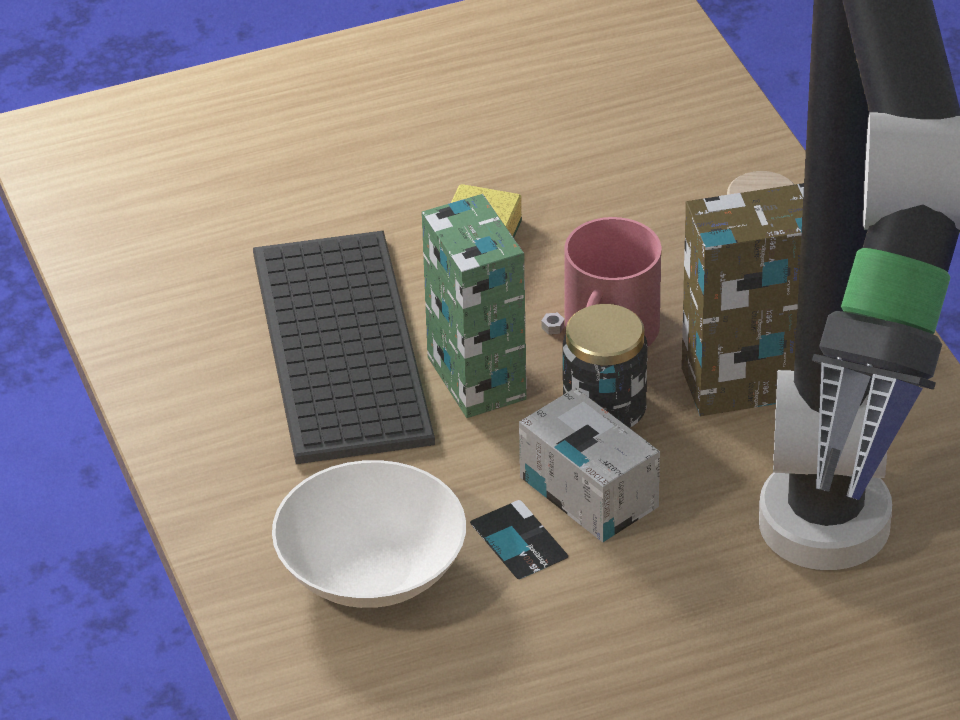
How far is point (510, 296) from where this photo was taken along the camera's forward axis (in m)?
3.173

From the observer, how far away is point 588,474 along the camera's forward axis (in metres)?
3.090

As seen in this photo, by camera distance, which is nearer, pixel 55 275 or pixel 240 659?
pixel 240 659

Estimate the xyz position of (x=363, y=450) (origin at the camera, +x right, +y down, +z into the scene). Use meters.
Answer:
(-0.107, 0.083, 3.211)

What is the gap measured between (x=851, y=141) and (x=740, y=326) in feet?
1.158

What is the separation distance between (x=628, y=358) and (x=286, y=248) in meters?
0.416

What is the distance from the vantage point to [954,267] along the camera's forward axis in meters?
4.418

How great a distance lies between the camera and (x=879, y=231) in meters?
2.663

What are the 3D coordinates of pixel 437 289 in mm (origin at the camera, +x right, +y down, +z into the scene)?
(-39, -65, 3217)

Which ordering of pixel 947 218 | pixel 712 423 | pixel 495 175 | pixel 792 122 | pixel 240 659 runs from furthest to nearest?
pixel 792 122 > pixel 495 175 > pixel 712 423 > pixel 240 659 > pixel 947 218

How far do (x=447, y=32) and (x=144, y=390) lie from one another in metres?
0.619

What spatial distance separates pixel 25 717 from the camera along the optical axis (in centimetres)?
388.6

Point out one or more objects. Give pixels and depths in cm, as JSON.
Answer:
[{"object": "nut", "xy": [553, 327], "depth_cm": 332.9}, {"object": "keyboard", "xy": [342, 348], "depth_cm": 330.5}]

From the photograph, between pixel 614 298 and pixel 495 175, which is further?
pixel 495 175

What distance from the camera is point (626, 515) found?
312.9 centimetres

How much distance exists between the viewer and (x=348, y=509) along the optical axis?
3139mm

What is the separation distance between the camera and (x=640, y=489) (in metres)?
3.122

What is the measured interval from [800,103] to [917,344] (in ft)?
6.772
